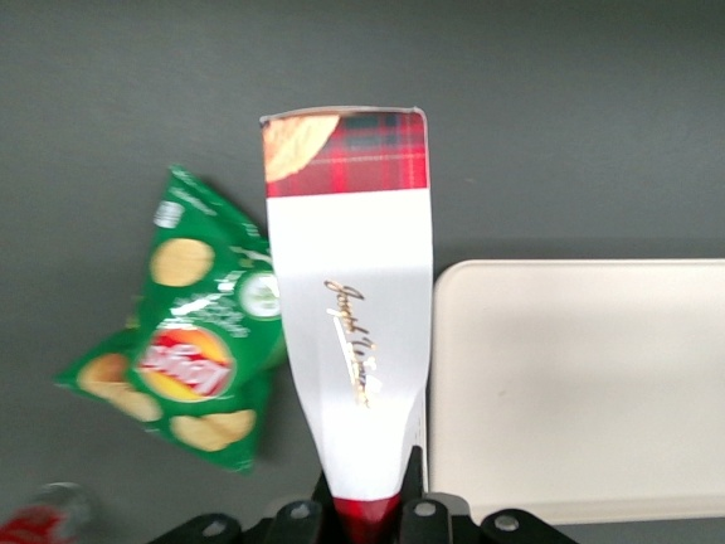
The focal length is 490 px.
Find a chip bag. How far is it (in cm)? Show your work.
Position in the image: (191, 362)
Opposite edges: (150, 429), (258, 231)
Span in the image = √((258 - 150)² + (429 - 231)²) = 226 px
Actual span ≈ 17.1 cm
Distance from the camera = focal length · actual span / span in the image = 490 · 17.1 / 226 = 37.1 cm
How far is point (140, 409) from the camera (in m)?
0.357
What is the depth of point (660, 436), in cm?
47.3
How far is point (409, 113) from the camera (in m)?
0.101
